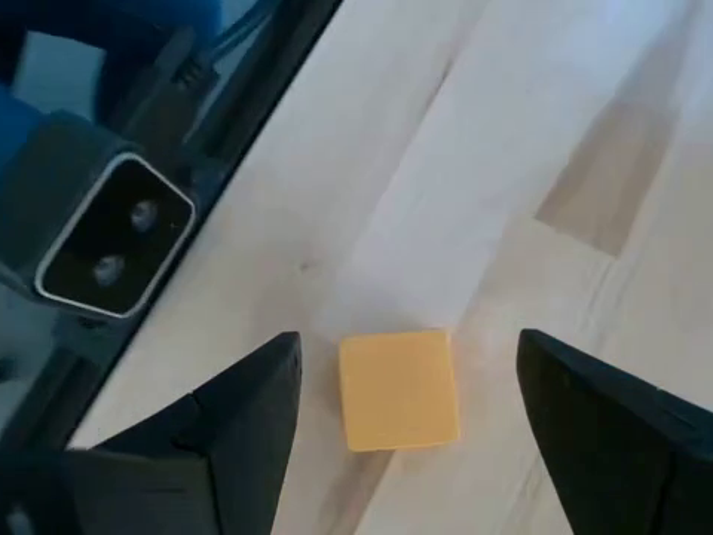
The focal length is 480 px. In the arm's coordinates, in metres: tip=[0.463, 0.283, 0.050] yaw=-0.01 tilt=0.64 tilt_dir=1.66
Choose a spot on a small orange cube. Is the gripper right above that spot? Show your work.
Small orange cube: pixel (398, 390)
Spot straight below the gripper: (413, 358)
Error right in the image ≈ -0.004 m
Error up in the image ≈ -0.009 m
Image right, in the arm's axes = (cos(yaw), sin(yaw)) = (cos(-0.01), sin(-0.01)) = (1.000, -0.010)
Image up, in the arm's axes = (-sin(yaw), cos(yaw)) = (0.010, 1.000)
Move = error right * image right + error up * image up = -0.004 * (1.000, -0.010) + (-0.009) * (0.010, 1.000) = (-0.004, -0.009) m
New position = tip + move = (0.463, 0.283) + (-0.004, -0.009) = (0.459, 0.274) m
Length of the move = sqrt((-0.004)^2 + (-0.009)^2) = 0.010 m
Lined up (within 0.02 m)? 0.010 < 0.02, so yes
